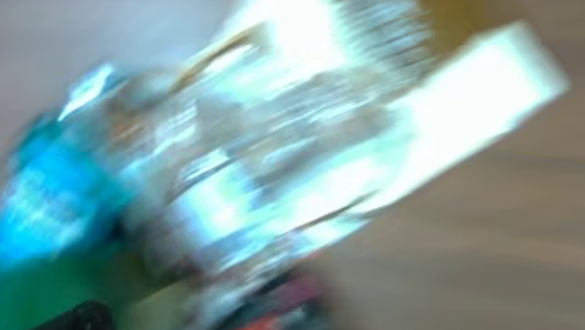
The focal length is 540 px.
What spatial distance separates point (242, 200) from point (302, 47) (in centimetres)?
9.8

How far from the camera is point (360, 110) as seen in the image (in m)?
0.30

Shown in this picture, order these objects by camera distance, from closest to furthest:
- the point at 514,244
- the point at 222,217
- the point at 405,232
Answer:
the point at 514,244 → the point at 405,232 → the point at 222,217

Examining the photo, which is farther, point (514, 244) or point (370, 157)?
point (370, 157)

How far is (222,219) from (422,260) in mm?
121

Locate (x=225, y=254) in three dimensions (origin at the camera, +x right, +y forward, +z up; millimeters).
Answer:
(-38, 334, -52)

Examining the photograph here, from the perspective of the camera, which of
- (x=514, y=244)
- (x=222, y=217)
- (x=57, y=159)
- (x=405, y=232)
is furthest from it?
(x=57, y=159)

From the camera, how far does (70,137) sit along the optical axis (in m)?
0.37

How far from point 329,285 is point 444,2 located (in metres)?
0.17

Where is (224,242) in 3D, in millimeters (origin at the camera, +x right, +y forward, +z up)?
(-39, 335, -45)

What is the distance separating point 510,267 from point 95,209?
25.0 centimetres

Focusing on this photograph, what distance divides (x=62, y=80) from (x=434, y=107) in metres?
0.25

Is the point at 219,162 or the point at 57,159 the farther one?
the point at 57,159

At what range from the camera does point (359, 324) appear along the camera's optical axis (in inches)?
11.98

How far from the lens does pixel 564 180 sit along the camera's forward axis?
0.27 meters

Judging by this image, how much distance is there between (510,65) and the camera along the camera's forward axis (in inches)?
10.84

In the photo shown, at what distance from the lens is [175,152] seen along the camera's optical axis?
34.8 cm

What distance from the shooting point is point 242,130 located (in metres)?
0.33

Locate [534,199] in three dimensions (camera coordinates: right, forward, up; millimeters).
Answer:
(127, 270, -18)

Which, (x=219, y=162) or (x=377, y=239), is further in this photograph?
(x=219, y=162)

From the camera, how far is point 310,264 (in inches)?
12.41

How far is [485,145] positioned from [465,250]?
0.189ft

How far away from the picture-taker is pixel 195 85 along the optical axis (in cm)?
34.5
